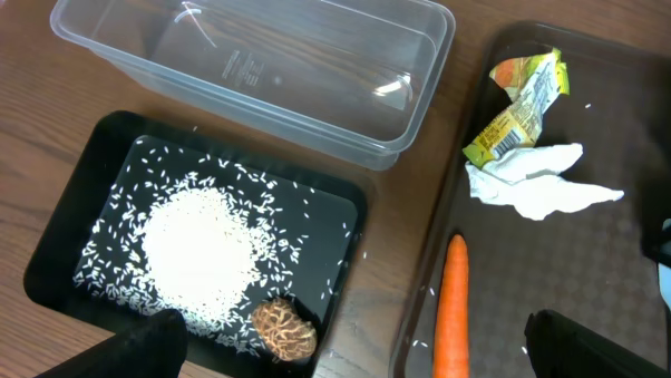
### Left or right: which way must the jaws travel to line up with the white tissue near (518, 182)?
right

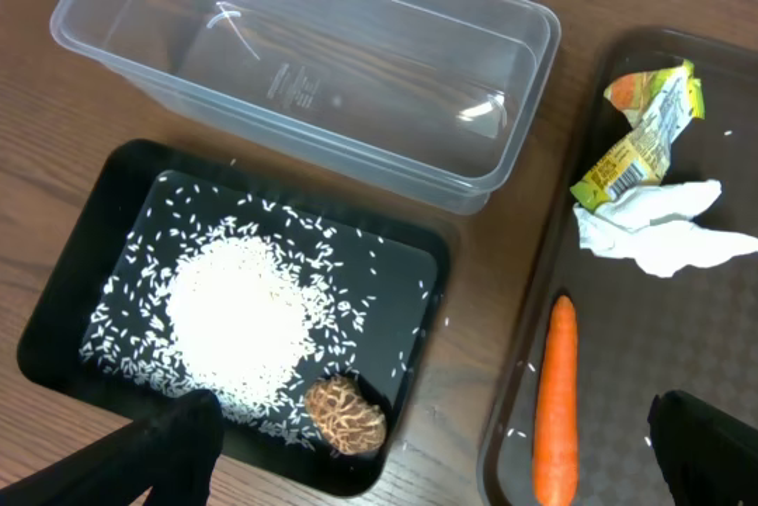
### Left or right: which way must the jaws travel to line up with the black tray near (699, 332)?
right

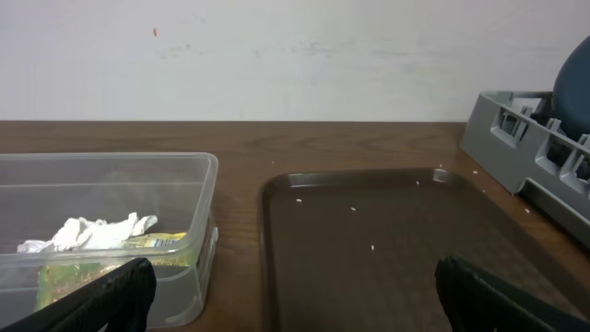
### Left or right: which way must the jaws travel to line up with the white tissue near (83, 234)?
left

